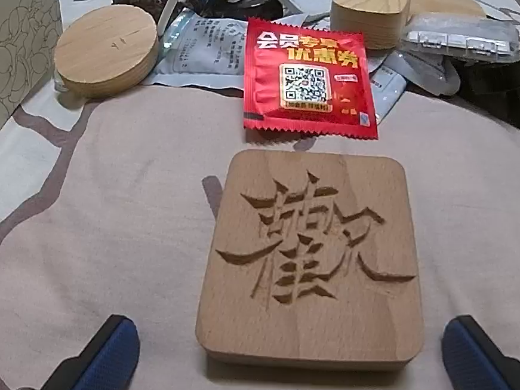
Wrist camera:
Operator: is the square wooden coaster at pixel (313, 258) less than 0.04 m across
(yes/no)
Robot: no
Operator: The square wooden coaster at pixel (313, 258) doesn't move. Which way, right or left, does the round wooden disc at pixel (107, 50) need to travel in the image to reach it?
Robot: right
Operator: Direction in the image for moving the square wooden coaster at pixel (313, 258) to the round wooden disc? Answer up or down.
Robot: up
